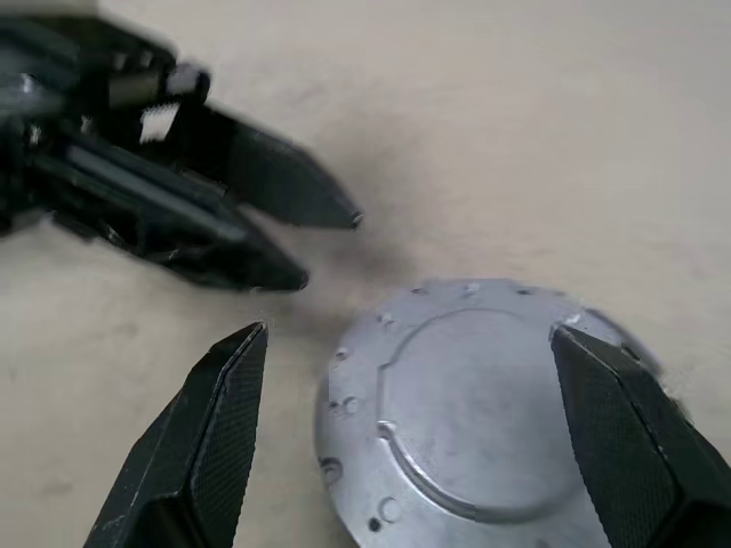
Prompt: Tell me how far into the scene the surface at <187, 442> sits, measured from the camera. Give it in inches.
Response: Roughly 2.6 in from the viewpoint.

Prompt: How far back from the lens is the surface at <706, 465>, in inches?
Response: That's 2.5 in.

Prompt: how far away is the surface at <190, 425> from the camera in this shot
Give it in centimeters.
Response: Somewhere near 6.9 cm.

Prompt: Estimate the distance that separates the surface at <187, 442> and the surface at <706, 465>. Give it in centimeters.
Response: roughly 7.5 cm

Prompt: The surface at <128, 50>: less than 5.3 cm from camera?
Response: No.

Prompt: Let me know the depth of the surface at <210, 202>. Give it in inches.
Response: 4.3 in from the camera.

